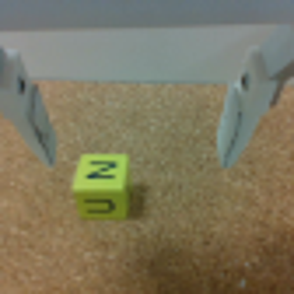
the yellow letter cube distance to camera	10 inches
